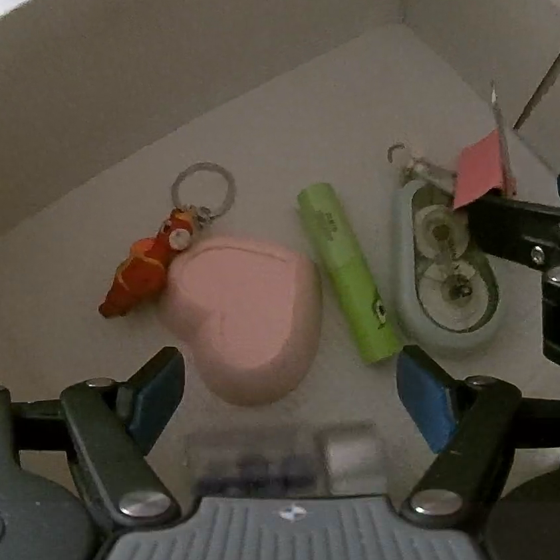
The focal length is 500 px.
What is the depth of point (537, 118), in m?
0.229
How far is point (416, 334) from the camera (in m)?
0.191
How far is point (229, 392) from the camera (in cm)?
18.3
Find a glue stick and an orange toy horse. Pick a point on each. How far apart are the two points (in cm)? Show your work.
Glue stick: at (335, 243), depth ≈ 20.2 cm
Orange toy horse: at (139, 279), depth ≈ 18.6 cm
Difference in the image plane ≈ 7.8 cm
Depth difference = 20.2 - 18.6 = 1.6 cm
Total distance = √(difference in the image plane² + depth difference²) = √(7.8² + 1.6²) = 8.0 cm
